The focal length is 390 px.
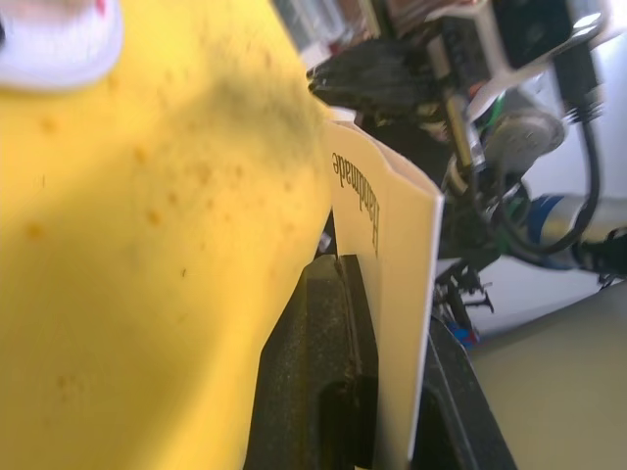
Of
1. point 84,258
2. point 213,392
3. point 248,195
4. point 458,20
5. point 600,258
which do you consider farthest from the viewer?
point 600,258

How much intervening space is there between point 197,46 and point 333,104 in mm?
118

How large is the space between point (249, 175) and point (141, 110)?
0.080m

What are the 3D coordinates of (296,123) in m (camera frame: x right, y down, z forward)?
(-0.014, -0.100, 0.349)

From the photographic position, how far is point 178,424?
0.138 m

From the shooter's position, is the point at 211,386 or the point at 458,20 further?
the point at 458,20

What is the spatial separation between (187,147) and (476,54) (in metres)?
0.154

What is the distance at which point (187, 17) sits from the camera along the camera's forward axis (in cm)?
24.6

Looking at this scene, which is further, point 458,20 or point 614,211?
point 614,211

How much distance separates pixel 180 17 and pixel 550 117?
0.849 feet

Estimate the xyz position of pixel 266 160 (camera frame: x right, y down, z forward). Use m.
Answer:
(-0.032, -0.053, 0.273)

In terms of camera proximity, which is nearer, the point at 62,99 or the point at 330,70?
the point at 62,99

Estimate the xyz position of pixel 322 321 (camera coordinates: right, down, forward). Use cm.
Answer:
(0.2, 1.5, 6.6)

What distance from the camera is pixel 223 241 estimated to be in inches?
7.79

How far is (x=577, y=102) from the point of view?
17.3 cm

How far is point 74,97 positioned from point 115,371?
105 mm

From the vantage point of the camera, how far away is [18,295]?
0.107m

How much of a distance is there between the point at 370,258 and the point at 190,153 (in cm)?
15.7

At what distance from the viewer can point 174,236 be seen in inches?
6.63

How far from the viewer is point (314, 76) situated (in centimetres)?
17.2

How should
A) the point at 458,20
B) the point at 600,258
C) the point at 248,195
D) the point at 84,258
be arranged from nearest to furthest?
the point at 84,258
the point at 458,20
the point at 248,195
the point at 600,258

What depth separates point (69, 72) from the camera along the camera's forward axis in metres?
0.136

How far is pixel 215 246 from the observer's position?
0.190 metres
